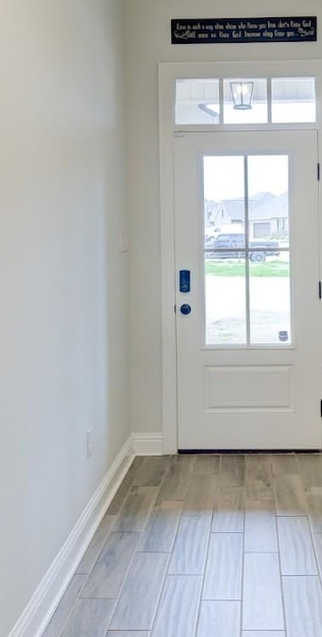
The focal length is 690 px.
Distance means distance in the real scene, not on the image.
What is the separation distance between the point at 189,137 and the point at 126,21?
29.8 inches

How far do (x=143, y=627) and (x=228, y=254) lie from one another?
202 centimetres

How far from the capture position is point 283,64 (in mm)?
3649

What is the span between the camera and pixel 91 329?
3.01 meters

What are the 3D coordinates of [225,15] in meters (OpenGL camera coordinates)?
(0.36, 1.71, -3.67)

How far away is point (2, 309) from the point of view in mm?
1981

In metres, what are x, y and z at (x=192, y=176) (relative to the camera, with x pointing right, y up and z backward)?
(0.17, 0.80, -3.79)

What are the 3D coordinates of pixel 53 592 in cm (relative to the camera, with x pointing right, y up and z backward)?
(-35, -89, -250)

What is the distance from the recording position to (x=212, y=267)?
3.86 metres

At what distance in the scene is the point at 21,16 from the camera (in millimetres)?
2057

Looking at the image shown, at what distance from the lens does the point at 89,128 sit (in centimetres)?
293

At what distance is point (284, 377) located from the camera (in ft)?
12.8

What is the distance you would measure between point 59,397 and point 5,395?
54cm

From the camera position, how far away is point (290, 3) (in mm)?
3632

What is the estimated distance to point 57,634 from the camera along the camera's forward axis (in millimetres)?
2347

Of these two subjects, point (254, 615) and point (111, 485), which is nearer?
point (254, 615)

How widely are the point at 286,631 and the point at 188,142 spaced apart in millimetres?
2460

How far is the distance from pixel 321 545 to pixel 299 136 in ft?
6.83

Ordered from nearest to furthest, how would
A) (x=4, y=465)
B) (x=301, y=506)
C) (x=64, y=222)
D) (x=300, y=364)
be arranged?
(x=4, y=465) → (x=64, y=222) → (x=301, y=506) → (x=300, y=364)

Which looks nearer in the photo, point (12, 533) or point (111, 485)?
point (12, 533)

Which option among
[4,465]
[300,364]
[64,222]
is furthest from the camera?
[300,364]

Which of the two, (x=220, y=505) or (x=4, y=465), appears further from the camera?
(x=220, y=505)

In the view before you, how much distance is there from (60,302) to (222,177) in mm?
1593
